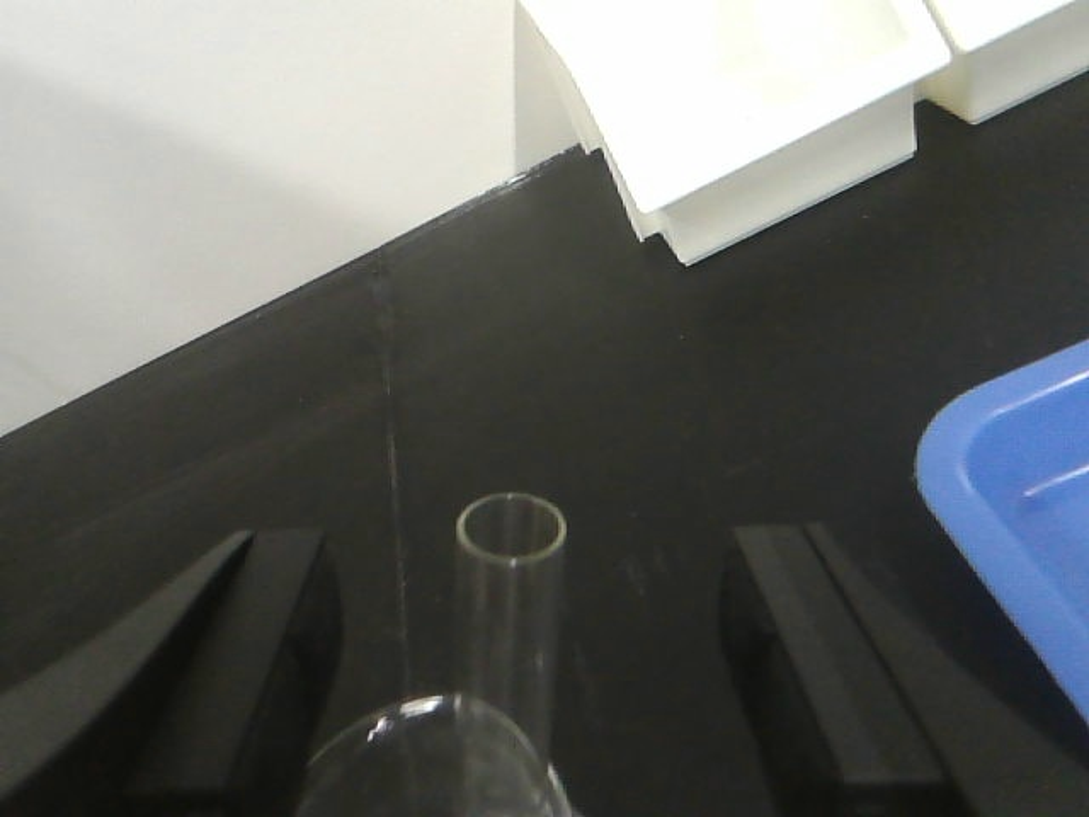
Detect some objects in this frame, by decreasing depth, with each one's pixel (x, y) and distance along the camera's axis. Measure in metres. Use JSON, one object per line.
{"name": "white plastic bin", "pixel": [715, 123], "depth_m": 0.542}
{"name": "white plastic bin", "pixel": [1006, 53], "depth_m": 0.404}
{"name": "blue plastic tray", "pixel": [1003, 468], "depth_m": 0.265}

